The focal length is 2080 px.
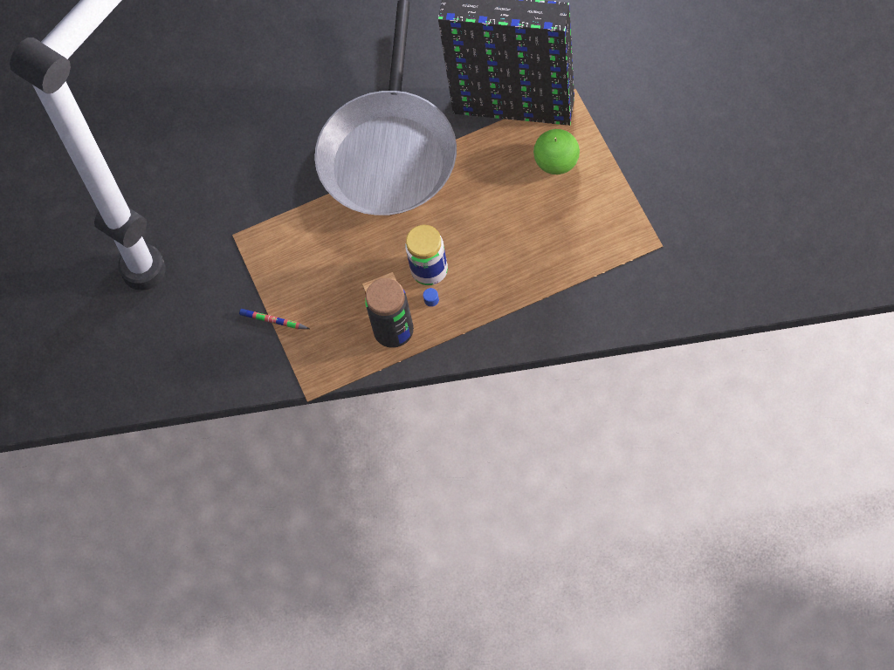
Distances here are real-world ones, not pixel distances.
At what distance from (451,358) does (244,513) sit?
1020 millimetres

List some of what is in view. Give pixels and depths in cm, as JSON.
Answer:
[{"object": "jar", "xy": [426, 255], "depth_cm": 333.1}, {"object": "marker", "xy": [271, 319], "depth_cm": 341.6}]

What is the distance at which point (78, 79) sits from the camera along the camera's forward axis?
3.658m

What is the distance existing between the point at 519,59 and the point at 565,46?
0.306 feet

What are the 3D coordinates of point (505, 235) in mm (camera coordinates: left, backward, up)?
(-97, -3457, 166)

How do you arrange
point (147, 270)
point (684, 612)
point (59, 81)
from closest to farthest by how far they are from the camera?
1. point (59, 81)
2. point (147, 270)
3. point (684, 612)

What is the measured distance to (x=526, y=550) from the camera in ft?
13.648

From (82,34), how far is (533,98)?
0.842 metres

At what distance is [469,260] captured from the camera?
344.3 cm

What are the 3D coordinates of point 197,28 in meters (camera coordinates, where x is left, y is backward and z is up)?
(0.441, -3.682, 0.543)

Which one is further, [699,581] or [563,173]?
[699,581]

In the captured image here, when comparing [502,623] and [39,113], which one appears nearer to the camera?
[39,113]

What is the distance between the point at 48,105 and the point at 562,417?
5.319 ft

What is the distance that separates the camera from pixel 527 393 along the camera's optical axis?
430.1cm

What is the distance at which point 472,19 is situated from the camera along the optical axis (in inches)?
129.52

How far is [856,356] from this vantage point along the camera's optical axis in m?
4.274

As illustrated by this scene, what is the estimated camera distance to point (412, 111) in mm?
3549

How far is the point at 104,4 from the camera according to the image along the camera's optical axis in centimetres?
300.1
